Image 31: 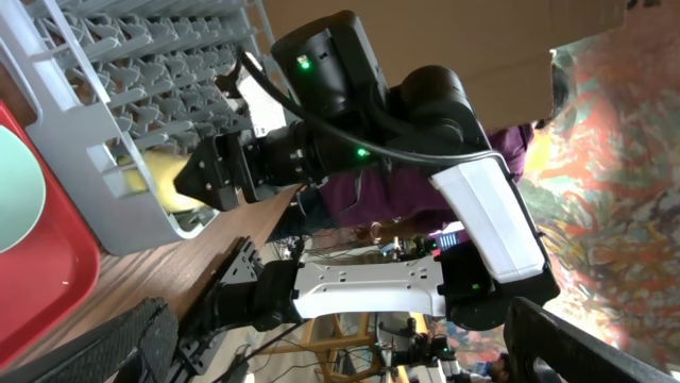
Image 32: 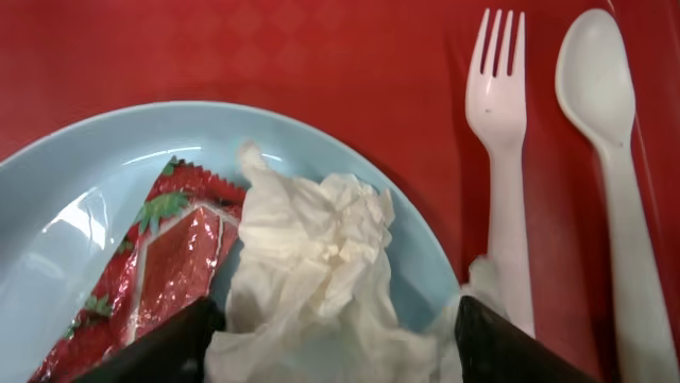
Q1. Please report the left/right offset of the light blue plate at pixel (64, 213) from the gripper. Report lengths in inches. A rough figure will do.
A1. 4 to the left

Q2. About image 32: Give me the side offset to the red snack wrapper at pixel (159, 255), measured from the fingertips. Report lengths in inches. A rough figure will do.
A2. 2 to the left

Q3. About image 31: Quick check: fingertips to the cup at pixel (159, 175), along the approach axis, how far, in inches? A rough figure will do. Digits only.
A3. 11

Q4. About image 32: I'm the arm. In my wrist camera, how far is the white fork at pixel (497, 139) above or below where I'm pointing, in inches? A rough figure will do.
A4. 1 up

